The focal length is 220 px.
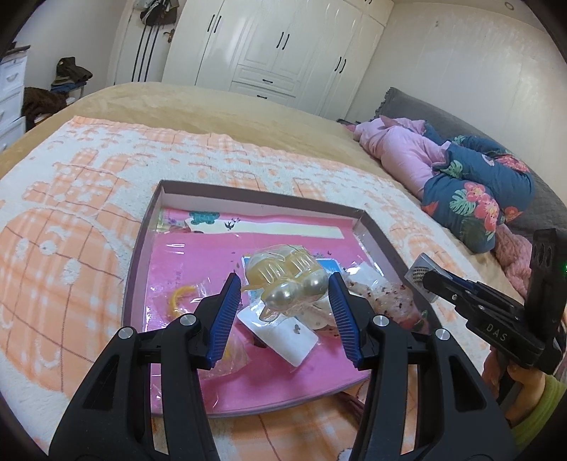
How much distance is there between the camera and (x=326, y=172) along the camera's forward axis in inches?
20.31

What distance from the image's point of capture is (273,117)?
0.91 meters

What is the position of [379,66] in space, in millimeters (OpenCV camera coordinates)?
(1204, -2004, 2006)

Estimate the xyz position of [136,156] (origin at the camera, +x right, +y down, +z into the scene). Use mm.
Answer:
(-246, -117, 295)

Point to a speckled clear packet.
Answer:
(386, 301)

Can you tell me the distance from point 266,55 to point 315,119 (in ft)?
4.41

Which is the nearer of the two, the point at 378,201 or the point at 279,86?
the point at 378,201

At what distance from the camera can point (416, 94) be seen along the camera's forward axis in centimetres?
161.1

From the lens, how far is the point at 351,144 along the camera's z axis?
107.8 centimetres

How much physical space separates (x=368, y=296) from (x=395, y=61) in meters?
2.83

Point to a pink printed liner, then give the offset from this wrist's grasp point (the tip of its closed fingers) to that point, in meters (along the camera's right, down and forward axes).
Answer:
(195, 257), offset (-0.086, -0.004, 0.071)

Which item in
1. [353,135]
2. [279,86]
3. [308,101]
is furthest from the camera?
[308,101]

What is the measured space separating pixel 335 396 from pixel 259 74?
8.721 feet

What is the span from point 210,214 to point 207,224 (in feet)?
0.06

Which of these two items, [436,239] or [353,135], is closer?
[436,239]

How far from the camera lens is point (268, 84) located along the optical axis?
213.2 centimetres

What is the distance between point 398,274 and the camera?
0.870 ft

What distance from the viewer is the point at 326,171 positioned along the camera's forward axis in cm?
52.2

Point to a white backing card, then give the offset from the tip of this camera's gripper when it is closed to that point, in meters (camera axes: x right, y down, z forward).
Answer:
(280, 337), offset (-0.002, 0.053, 0.026)

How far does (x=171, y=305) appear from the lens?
14.3 cm
